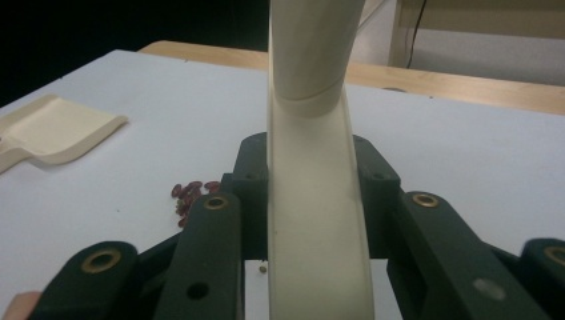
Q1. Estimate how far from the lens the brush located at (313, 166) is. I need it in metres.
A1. 0.086 m

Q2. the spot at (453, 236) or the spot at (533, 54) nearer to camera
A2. the spot at (453, 236)

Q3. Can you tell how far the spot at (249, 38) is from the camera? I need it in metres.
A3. 1.493 m

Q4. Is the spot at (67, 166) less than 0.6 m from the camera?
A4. yep

